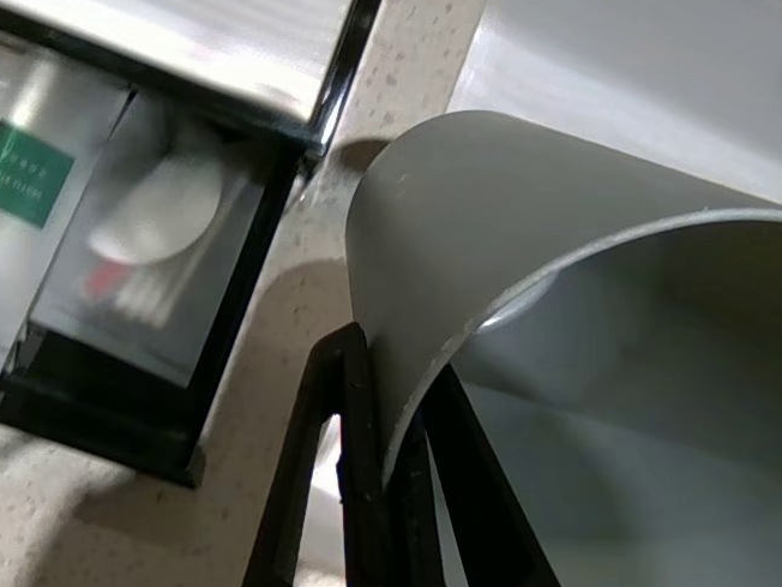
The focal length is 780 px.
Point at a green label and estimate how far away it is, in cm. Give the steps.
Pixel: (19, 174)
Opposite edges: (4, 211), (38, 138)
Span in the image = √((38 - 4)² + (211 - 138)²) = 81 px
Physical span ≈ 2.8 cm
Depth = focal length · physical span / span in the image = 780 · 2.8 / 81 = 27.0 cm
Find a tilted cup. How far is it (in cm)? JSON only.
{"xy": [680, 430], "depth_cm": 16.4}
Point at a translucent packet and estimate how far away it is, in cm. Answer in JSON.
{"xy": [152, 231], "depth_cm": 29.4}
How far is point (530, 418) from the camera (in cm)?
19.0
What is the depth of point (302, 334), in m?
0.324
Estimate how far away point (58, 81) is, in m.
0.273
